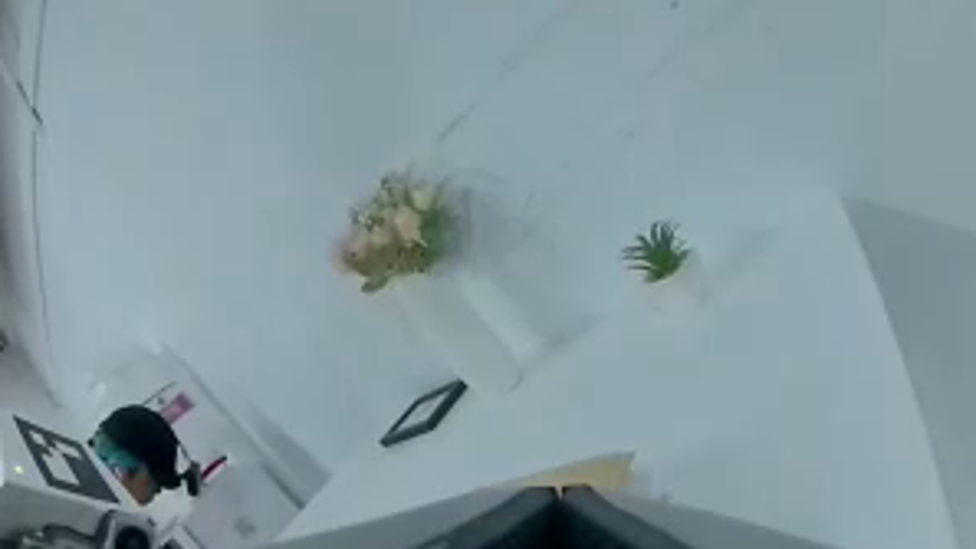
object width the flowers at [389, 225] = 16.6 centimeters.
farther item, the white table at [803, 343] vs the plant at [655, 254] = The plant.
